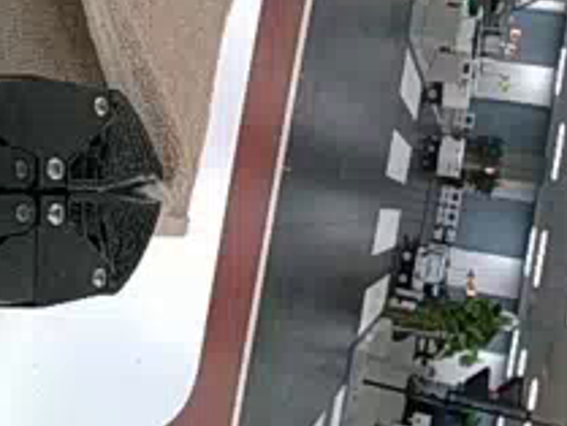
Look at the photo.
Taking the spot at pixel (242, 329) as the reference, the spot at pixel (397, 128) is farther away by 3.8 meters.
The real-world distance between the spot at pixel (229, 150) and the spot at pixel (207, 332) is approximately 2.3 meters.
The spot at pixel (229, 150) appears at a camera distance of 0.5 meters.
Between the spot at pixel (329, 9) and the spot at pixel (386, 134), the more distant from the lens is the spot at pixel (386, 134).
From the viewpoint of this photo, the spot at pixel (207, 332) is 2.7 meters away.
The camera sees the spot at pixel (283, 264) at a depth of 3.6 meters.
